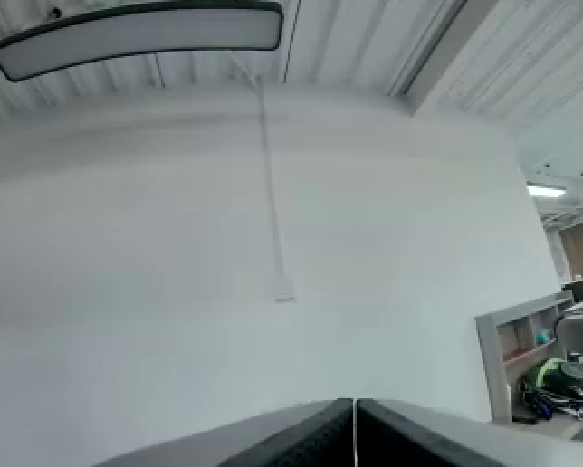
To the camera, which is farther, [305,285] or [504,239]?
[504,239]

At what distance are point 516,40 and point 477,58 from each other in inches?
11.52

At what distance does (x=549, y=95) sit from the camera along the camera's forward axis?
5.133ft

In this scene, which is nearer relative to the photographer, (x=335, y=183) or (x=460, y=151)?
(x=335, y=183)

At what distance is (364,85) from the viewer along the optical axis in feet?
5.526

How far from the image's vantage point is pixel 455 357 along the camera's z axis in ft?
3.747

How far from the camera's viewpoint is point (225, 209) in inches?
50.56

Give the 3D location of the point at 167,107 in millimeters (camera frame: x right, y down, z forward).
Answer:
(-691, -690, 1449)

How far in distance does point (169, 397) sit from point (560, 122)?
145.86 inches

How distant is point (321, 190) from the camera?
1374mm

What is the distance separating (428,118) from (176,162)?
159.3cm

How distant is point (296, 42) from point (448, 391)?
200.8cm

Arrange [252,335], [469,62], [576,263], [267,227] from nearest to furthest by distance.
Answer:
[252,335]
[267,227]
[469,62]
[576,263]

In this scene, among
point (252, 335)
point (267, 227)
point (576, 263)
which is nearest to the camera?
point (252, 335)

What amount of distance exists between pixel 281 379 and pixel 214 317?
0.379 metres

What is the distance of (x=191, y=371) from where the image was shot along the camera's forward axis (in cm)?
102.8

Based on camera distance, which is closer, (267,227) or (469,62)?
(267,227)

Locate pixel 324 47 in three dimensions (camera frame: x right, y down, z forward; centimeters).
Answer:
(14.7, -104.5, 140.4)

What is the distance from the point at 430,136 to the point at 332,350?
4.857 ft

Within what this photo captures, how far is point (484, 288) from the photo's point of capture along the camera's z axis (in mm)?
1300

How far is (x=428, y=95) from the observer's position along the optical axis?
1.502 meters

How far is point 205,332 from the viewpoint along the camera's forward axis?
108.9cm

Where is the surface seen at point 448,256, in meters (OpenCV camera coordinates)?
(0.857, 0.112, 1.339)
